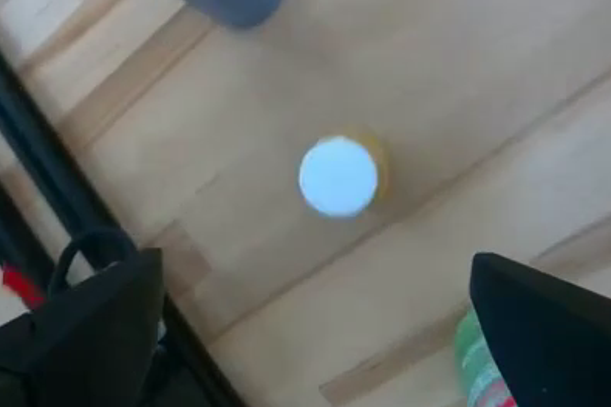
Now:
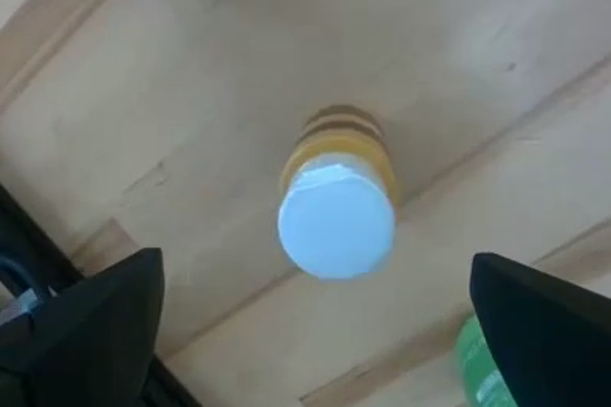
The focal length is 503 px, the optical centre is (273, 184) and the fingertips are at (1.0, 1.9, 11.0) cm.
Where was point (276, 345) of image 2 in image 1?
[301, 335]
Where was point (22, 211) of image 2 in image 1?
[109, 211]
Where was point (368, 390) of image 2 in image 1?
[379, 381]
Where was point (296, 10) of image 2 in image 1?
[331, 59]
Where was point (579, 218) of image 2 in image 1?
[571, 220]
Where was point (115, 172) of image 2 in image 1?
[182, 182]
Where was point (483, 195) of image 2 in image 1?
[479, 204]
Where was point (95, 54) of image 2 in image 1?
[178, 92]
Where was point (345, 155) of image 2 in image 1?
[351, 142]
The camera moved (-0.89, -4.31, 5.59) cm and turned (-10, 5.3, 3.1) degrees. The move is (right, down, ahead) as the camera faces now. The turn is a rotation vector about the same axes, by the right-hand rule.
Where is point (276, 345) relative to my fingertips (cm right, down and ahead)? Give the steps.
In image 1: (301, 335)
Lens distortion: small
Corrected for the turn = (301, 335) rotated by (10, -5.3, -3.1) degrees = (260, 243)
Shift in y = 243 − 345 = -102 px
Pixels from centre = 243 − 184 = 59 px
Depth = (focal length × move down − pixels from centre × move ahead) ÷ shift = (503 × (-4.31) − 59 × 5.59) ÷ (-102) = (-2167.93 − 329.81) ÷ (-102) = -2497.74 ÷ (-102) = 24.5 cm
Right of the camera = (x − centre x) × depth ÷ focal length = (276 − 273) × 24.5 ÷ 503 = 0.1 cm
Down from the camera = (y − centre y) × depth ÷ focal length = (345 − 184) × 24.5 ÷ 503 = 7.8 cm
Offset = (right, down, depth) − fingertips = (0.1, 7.8, 24.5) − (1.0, 1.9, 11.0) = (-0.9, 5.9, 13.5) cm
Between the fingers? no
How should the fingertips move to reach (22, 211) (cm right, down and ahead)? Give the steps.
In image 1: (109, 211)
Lens distortion: small
Corrected for the turn = (109, 211) rotated by (10, -5.3, -3.1) degrees = (54, 133)
Shift in y = 133 − 211 = -78 px
Pixels from centre = 133 − 184 = -51 px
Depth = (focal length × move down − pixels from centre × move ahead) ÷ shift = (503 × (-4.31) − (-51) × 5.59) ÷ (-78) = (-2167.93 − (-285.09)) ÷ (-78) = -1882.84 ÷ (-78) = 24.1 cm
Right of the camera = (x − centre x) × depth ÷ focal length = (22 − 273) × 24.1 ÷ 503 = -12.0 cm
Down from the camera = (y − centre y) × depth ÷ focal length = (211 − 184) × 24.1 ÷ 503 = 1.3 cm
Offset = (right, down, depth) − fingertips = (-12.0, 1.3, 24.1) − (1.0, 1.9, 11.0) = (-13.0, -0.6, 13.1) cm
Between the fingers? no
